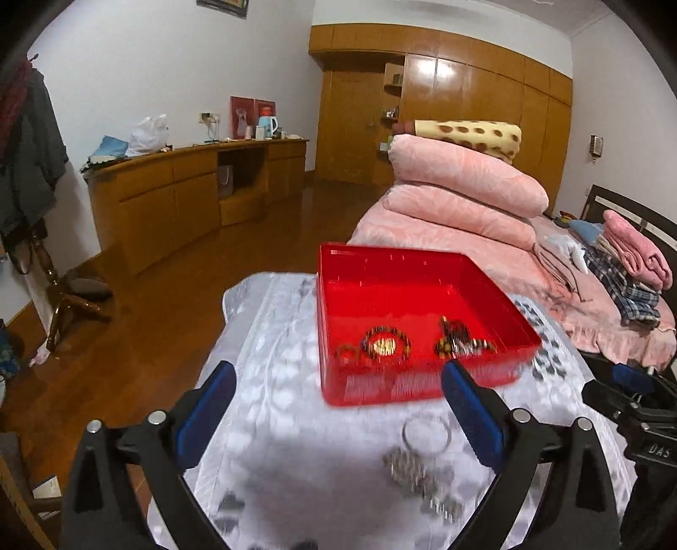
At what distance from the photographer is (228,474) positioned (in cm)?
15.5

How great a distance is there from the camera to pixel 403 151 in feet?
2.675

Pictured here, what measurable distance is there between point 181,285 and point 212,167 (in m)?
0.803

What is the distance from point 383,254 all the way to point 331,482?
0.317 meters

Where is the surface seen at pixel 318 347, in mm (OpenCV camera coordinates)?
(-23, 68, 292)

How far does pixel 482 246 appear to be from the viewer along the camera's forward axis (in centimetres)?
81.1

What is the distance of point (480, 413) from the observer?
0.071m

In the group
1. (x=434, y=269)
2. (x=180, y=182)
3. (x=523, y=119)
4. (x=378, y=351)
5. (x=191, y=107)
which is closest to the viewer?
(x=378, y=351)

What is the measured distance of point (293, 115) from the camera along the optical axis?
2.752 metres

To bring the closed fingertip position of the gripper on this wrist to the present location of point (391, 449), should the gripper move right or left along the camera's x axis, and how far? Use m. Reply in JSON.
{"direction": "right", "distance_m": 0.046}

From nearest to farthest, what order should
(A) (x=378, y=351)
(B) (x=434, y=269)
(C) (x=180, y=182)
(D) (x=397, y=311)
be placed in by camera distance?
(A) (x=378, y=351), (D) (x=397, y=311), (B) (x=434, y=269), (C) (x=180, y=182)

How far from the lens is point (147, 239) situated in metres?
1.122

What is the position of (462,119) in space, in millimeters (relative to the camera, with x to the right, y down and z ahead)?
(1487, -2028, 2375)

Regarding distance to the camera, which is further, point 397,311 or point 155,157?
point 155,157

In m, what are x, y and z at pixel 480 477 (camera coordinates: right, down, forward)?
(0.128, 0.172, 0.163)

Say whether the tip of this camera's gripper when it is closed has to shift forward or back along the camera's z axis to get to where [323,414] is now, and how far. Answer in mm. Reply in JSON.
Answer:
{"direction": "forward", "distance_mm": 90}

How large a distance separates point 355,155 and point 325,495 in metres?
3.931

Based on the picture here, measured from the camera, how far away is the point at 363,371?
19.8 cm

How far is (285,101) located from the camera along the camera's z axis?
8.218 feet

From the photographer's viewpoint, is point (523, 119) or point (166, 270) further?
point (523, 119)

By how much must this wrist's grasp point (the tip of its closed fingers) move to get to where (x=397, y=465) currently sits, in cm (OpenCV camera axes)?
(4.9, 11.1, 4.4)

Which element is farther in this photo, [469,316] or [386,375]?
[469,316]

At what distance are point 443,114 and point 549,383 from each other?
3.254 meters

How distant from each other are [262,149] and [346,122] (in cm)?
200.7

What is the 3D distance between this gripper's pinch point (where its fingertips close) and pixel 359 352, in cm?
16.7

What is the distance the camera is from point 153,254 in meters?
1.187

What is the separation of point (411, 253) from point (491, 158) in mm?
724
